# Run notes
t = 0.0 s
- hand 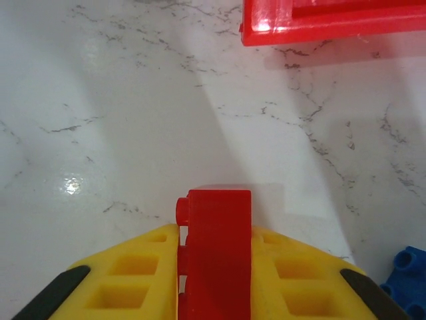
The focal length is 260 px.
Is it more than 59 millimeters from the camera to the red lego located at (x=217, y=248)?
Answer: Yes
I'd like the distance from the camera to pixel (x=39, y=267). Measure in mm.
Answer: 110
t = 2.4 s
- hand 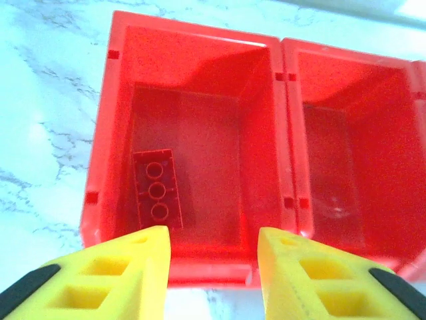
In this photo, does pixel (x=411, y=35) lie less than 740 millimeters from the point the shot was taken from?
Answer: Yes
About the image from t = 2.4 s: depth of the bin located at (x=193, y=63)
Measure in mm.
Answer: 207
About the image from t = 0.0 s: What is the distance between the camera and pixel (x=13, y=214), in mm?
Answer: 111
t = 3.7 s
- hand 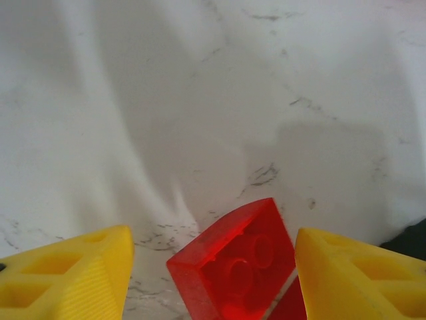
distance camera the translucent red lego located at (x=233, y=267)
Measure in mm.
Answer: 95
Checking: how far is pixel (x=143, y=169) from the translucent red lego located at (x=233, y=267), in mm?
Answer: 53
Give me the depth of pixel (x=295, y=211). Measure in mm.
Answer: 121
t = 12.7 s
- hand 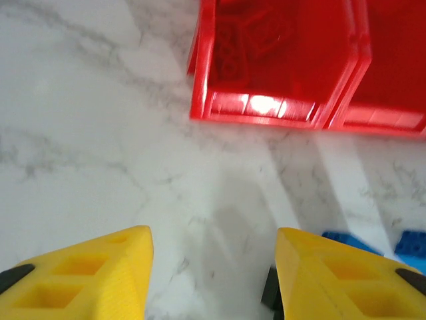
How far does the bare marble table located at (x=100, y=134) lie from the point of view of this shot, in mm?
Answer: 217
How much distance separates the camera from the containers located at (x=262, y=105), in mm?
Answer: 211
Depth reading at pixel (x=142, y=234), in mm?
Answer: 84
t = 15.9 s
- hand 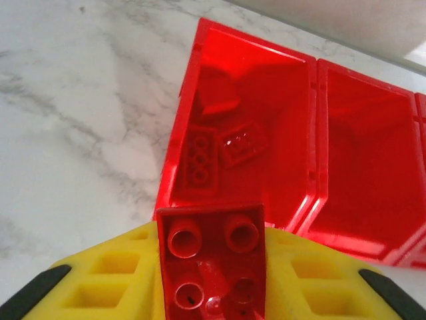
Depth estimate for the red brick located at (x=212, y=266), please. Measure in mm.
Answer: 78
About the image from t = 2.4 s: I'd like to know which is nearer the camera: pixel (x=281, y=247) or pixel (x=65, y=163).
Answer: pixel (x=281, y=247)
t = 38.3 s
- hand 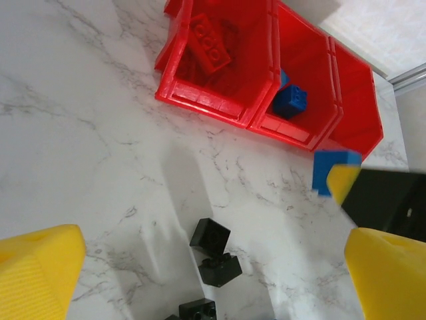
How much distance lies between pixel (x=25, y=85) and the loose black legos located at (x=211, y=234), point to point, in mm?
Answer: 227
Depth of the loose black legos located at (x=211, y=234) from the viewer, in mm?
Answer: 272
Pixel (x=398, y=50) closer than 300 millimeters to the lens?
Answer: No
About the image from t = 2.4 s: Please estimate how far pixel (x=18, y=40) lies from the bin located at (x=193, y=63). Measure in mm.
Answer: 166
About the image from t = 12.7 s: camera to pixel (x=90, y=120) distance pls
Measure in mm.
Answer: 217
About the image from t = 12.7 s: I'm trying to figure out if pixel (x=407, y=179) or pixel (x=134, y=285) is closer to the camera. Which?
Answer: pixel (x=134, y=285)
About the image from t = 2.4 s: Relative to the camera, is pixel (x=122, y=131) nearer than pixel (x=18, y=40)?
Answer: Yes
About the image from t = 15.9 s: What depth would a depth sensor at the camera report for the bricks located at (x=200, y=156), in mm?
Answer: 250
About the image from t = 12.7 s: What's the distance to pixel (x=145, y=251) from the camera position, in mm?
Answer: 87
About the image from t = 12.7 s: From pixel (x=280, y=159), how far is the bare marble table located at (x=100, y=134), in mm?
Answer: 164
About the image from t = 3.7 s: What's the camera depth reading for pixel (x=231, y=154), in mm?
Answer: 116
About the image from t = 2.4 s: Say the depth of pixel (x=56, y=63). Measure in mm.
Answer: 235
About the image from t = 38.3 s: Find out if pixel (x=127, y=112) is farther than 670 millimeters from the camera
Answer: No
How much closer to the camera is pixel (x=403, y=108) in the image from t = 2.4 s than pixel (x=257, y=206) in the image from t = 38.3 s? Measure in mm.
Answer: 129
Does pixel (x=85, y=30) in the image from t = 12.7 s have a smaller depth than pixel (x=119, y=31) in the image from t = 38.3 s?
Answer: Yes
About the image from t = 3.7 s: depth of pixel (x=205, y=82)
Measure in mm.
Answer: 113
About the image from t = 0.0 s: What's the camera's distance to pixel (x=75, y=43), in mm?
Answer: 117
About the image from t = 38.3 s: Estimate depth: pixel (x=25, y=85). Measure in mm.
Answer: 236
